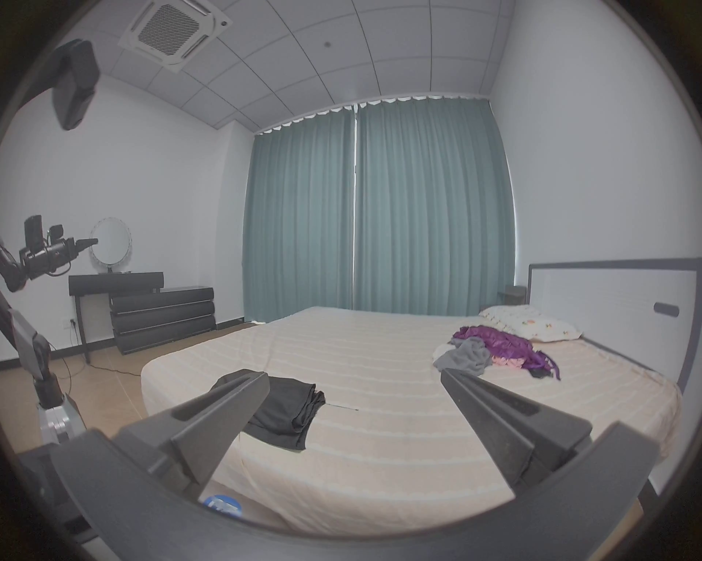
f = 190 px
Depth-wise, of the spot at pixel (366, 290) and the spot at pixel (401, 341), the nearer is the spot at pixel (401, 341).
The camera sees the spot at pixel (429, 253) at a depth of 1.77m.
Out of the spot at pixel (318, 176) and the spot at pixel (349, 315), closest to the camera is the spot at pixel (349, 315).
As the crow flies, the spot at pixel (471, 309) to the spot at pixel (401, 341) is 1.22m.
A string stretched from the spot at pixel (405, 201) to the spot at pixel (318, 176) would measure 1.06m.
